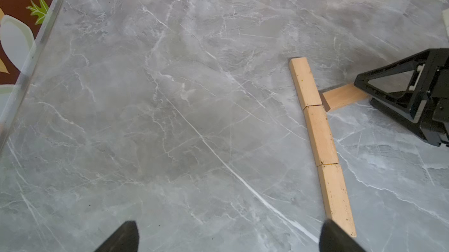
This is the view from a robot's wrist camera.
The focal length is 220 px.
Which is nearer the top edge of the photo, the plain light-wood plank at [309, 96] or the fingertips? The plain light-wood plank at [309, 96].
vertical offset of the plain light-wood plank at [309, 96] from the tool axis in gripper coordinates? 3.1 centimeters down.
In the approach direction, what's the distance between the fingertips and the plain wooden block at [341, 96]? 22.1 centimeters.
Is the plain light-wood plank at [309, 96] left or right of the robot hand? Right.
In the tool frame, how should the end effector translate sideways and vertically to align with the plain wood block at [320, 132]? 12.1 centimeters right and 6.3 centimeters down.
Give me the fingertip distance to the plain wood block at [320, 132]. 22.5 centimeters.
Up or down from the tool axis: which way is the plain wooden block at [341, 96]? Down.
